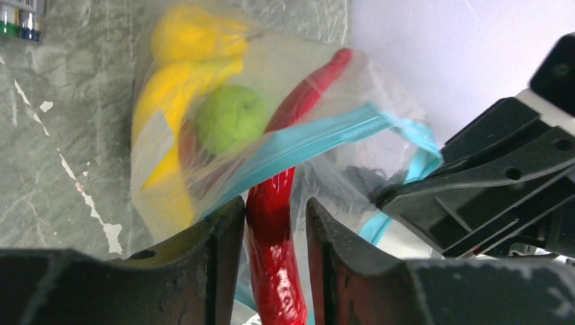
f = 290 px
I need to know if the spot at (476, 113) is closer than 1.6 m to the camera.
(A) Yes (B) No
A

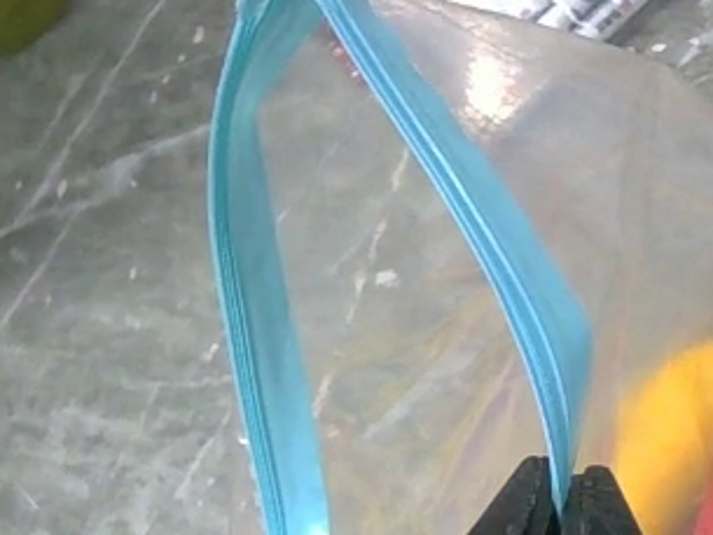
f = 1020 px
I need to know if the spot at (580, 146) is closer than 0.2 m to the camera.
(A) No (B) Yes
A

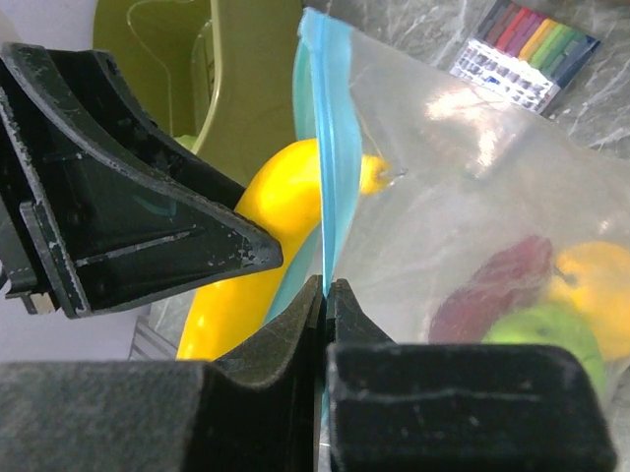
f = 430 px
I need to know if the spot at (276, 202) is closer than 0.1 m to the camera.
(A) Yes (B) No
B

